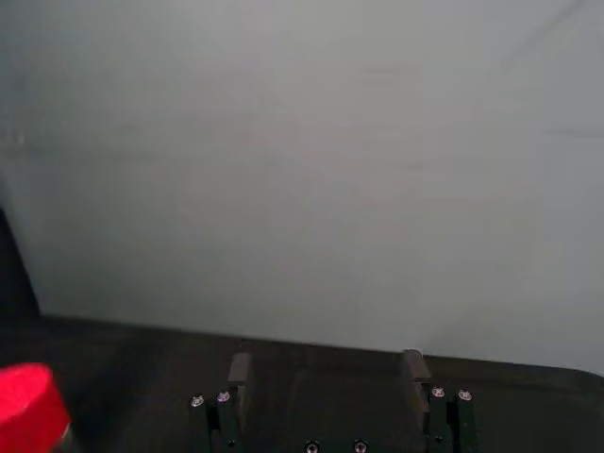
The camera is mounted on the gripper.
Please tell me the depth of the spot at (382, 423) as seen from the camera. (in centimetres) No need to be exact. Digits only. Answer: 32
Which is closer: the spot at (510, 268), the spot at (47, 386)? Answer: spot at (47, 386)
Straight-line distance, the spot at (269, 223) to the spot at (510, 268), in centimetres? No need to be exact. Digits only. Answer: 43
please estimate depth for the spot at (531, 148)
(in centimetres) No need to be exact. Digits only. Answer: 56
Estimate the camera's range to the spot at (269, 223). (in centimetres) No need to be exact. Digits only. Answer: 69
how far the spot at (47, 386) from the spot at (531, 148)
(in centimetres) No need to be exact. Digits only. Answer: 64
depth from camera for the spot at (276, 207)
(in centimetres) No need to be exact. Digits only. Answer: 68
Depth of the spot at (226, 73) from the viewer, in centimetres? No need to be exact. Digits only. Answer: 61
